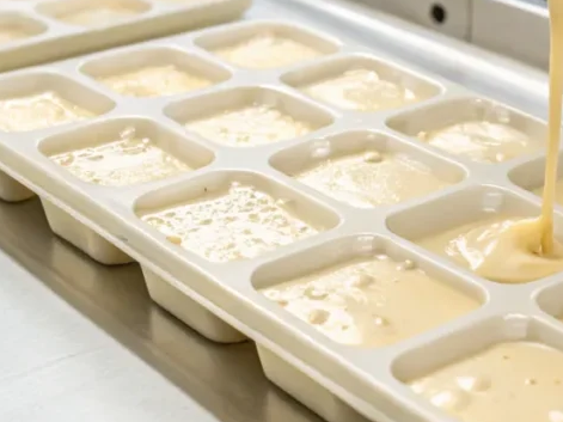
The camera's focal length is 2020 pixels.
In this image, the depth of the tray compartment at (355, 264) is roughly 941 millimetres.
